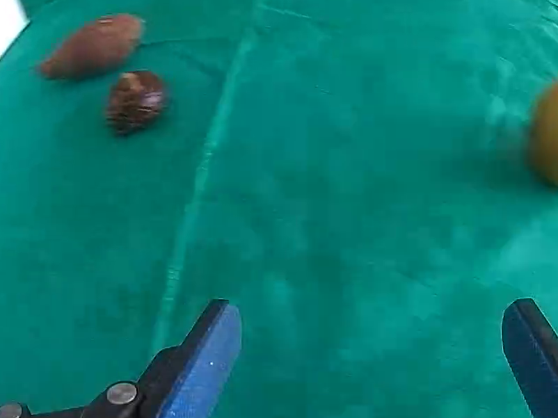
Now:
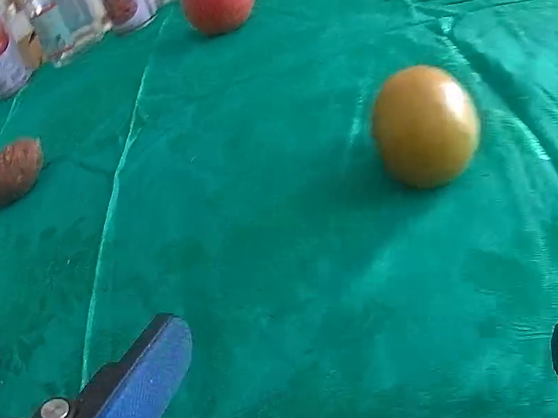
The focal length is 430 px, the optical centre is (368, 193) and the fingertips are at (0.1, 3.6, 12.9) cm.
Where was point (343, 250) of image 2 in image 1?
[479, 225]
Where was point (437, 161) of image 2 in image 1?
out of view
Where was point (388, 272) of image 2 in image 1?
[521, 258]
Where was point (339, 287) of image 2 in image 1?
[473, 260]
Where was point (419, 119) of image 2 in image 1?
out of view
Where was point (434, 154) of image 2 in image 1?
out of view
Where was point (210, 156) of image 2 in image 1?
[342, 89]
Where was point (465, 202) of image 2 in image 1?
out of view
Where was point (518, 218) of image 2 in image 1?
out of view
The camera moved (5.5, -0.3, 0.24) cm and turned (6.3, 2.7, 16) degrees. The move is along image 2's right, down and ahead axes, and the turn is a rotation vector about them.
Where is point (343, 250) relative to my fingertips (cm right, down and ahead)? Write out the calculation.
Same point in image 1: (479, 225)
Lens distortion: small
Without the rotation = (479, 225) rotated by (-6.3, -2.7, -16) degrees = (470, 243)
Disparity in x = 470 − 343 = 127 px
Pixels from centre = 470 − 368 = 102 px
Depth = (focal length × move right − pixels from centre × move ahead) / disparity = (430 × 5.5 − 102 × 0.24) / 127 = (2365 − 24.48) / 127 = 2340.52 / 127 = 18.4 cm
Right of the camera = (x − centre x) × depth / focal length = (343 − 368) × 18.4 / 430 = -1.1 cm
Down from the camera = (y − centre y) × depth / focal length = (250 − 193) × 18.4 / 430 = 2.4 cm
From the fingertips = (right, down, depth) − fingertips = (-1.1, 2.4, 18.4) − (0.1, 3.6, 12.9) = (-1.2, -1.2, 5.5) cm
Between the fingers? no
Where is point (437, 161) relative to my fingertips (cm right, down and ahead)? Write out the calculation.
Same point in image 1: out of view, so can't triangulate
Estimated depth ≈ 17.6 cm
Right of the camera = (x − centre x) × depth / focal length = (437 − 368) × 17.6 / 430 = 2.8 cm
Down from the camera = (y − centre y) × depth / focal length = (161 − 193) × 17.6 / 430 = -1.3 cm
From the fingertips = (right, down, depth) − fingertips = (2.8, -1.3, 17.6) − (0.1, 3.6, 12.9) = (2.7, -4.9, 4.7) cm
Between the fingers? no
